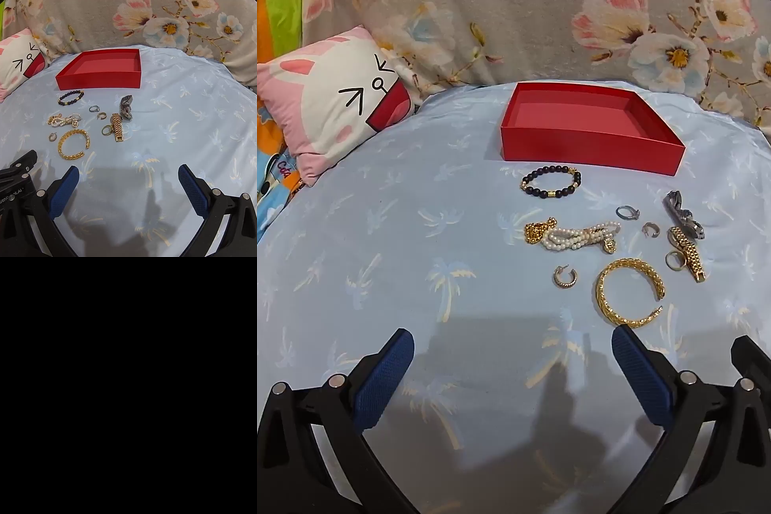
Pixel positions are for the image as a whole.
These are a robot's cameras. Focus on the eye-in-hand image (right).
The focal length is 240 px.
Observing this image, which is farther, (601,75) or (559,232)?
(601,75)

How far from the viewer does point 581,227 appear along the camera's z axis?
220 mm

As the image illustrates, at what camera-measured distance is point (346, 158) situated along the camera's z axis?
38.0 cm

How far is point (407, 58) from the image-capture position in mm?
443

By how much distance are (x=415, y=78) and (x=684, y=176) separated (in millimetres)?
661

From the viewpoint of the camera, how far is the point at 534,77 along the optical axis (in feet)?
1.592

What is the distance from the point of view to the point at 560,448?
0.112 meters

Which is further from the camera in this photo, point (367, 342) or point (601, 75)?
point (601, 75)

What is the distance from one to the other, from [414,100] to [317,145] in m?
0.325

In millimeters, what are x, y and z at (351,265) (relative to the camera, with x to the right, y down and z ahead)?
(-164, 9, 206)

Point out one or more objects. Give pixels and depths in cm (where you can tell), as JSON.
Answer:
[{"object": "floral blanket", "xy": [590, 40]}, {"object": "gold watch band", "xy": [689, 253]}, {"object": "silver watch band", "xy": [683, 216]}, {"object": "gold cuff", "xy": [630, 292], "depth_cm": 17.5}, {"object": "empty red box", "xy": [590, 148], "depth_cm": 26.6}, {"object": "black bead bracelet", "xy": [550, 182]}]

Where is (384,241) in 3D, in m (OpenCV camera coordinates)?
(-0.132, -0.016, 0.224)

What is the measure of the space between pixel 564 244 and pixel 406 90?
0.600 metres

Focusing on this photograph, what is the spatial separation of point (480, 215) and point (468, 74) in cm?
49.9

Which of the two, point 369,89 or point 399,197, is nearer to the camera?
point 399,197

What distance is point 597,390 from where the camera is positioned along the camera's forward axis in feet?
0.439

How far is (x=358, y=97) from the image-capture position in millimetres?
346

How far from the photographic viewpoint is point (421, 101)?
1.774ft
